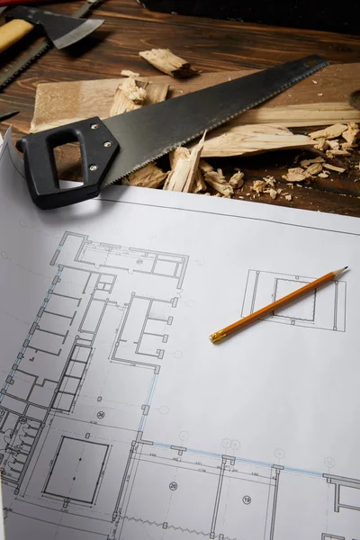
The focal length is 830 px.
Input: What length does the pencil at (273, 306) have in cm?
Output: 18.7 centimeters
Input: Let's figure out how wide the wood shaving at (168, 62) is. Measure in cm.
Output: 3.4 centimeters
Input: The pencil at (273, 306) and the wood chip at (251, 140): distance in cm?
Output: 27.9 centimeters
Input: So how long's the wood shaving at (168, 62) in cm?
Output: 9.3 centimeters
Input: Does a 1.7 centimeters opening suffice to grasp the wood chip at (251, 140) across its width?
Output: no
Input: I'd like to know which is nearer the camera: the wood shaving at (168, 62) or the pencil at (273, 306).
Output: the pencil
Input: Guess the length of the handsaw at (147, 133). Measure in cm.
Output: 44.6 centimeters
